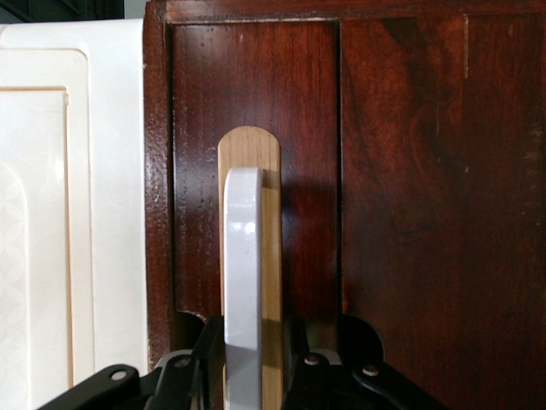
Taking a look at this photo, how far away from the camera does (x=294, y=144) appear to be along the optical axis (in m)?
0.160

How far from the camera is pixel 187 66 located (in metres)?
0.163

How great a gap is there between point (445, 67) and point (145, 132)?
5.69 inches

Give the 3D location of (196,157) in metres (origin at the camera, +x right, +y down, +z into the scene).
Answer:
(-0.037, -0.023, 0.164)

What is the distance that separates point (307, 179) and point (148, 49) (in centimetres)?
9.9

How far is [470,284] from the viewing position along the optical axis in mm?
155

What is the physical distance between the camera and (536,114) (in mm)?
151

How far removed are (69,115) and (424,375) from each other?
21.6cm

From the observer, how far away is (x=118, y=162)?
0.168 metres

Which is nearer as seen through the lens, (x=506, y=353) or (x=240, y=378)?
(x=240, y=378)

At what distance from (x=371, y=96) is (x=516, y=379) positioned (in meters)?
0.148

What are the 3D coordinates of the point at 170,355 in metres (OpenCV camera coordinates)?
(-0.037, 0.054, 0.120)

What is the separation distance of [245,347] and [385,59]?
0.460 feet

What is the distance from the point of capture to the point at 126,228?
0.554 feet

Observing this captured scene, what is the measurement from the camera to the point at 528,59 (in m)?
0.150

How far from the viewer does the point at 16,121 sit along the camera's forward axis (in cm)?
17.1

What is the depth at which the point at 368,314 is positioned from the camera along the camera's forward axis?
15.9cm

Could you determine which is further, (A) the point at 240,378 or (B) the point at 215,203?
(B) the point at 215,203

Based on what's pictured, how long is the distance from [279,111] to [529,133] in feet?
0.375

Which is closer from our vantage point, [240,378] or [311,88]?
[240,378]

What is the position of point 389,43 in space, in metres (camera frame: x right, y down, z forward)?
(0.054, -0.074, 0.155)
